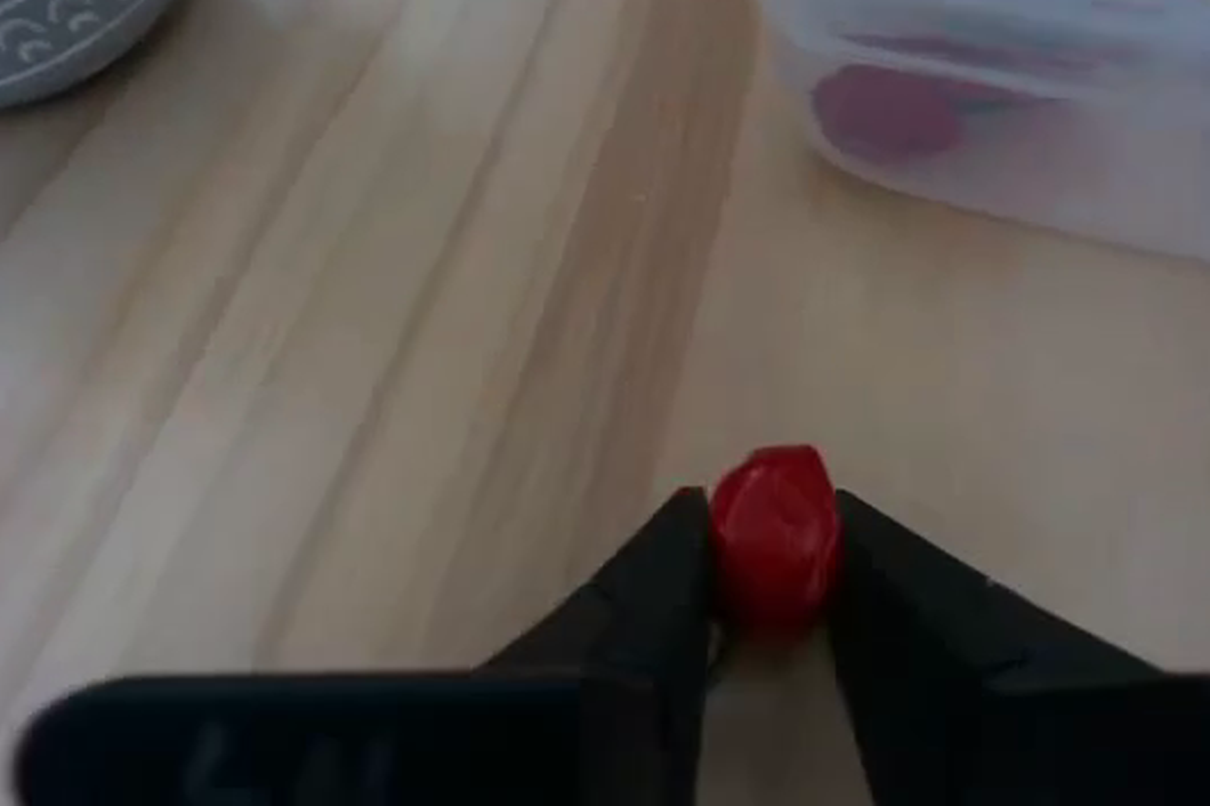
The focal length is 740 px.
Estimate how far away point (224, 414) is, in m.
0.129
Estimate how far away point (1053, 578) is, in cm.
10.8
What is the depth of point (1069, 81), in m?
0.097
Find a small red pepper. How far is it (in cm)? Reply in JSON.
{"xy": [772, 501], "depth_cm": 9.4}
